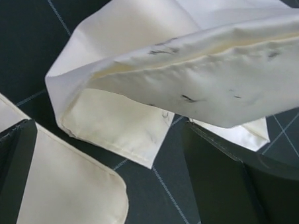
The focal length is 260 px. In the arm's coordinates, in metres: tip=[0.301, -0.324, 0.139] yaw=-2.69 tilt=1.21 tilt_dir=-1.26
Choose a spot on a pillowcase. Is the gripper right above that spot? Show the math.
Pillowcase: at (120, 128)
Where the gripper would land: (68, 149)
Error right in the image ~ 0.050 m
Error up in the image ~ 0.023 m
Image right, in the arm's axes = (cos(yaw), sin(yaw)) = (cos(-2.69), sin(-2.69)) = (-0.900, -0.436)
Image up, in the arm's axes = (-sin(yaw), cos(yaw)) = (0.436, -0.900)
Move = error right * image right + error up * image up = 0.050 * (-0.900, -0.436) + 0.023 * (0.436, -0.900) = (-0.035, -0.042) m
Goal = tip + move = (0.301, -0.324) + (-0.035, -0.042) = (0.266, -0.366) m
Distance to move = sqrt((-0.035)**2 + (-0.042)**2) = 0.055 m
Lined up (within 0.02 m)? 0.055 >= 0.02, so no
